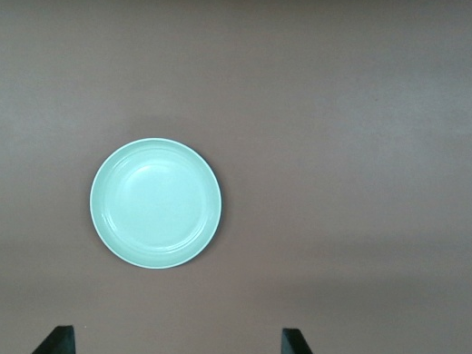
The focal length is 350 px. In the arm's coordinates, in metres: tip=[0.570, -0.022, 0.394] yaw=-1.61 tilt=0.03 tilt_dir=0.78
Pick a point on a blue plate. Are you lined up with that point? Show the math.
Blue plate: pixel (154, 197)
Going straight down, the gripper lands at: (201, 223)
Error right in the picture ≈ -0.072 m
Error up in the picture ≈ 0.041 m
Picture right, in the arm's axes = (cos(yaw), sin(yaw)) = (cos(-1.61), sin(-1.61)) = (-0.039, -0.999)
Picture up, in the arm's axes = (-sin(yaw), cos(yaw)) = (0.999, -0.039)
Move = error right × picture right + error up × picture up = -0.072 × (-0.039, -0.999) + 0.041 × (0.999, -0.039) = (0.044, 0.070) m
Target = tip + move = (0.570, -0.022) + (0.044, 0.070) = (0.614, 0.048) m
Length of the move = √(0.044² + 0.070²) = 0.083 m
Lined up (within 0.02 m)? 0.083 ≥ 0.02, so no
